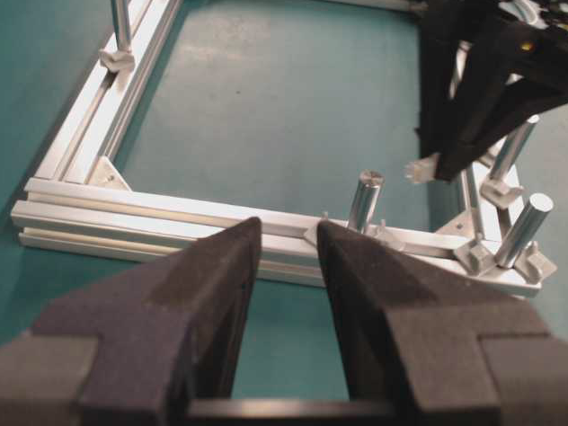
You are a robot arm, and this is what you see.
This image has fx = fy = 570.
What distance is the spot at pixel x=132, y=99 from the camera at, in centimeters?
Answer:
Approximately 41.8 cm.
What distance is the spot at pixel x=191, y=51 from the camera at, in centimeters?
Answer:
Approximately 48.3 cm.
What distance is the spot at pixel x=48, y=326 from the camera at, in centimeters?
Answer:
Approximately 7.5 cm.
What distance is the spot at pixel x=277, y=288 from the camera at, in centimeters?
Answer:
Approximately 33.6 cm.
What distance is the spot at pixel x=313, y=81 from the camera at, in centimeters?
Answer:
Approximately 47.1 cm.
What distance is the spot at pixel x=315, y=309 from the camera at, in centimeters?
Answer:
Approximately 32.9 cm.
